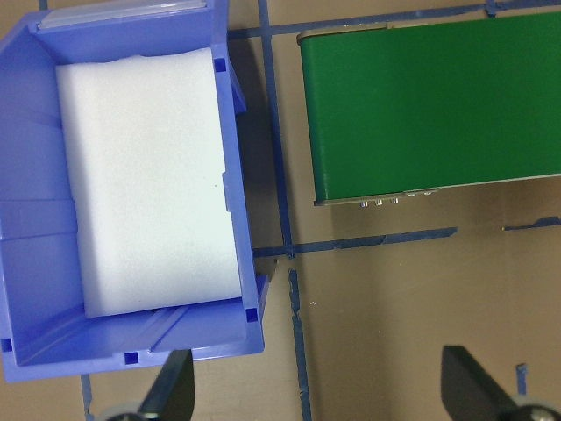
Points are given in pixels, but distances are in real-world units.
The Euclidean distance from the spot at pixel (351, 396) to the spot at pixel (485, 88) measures 339 mm.
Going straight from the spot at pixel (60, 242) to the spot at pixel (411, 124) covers 343 mm.
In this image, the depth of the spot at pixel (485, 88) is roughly 364 mm.
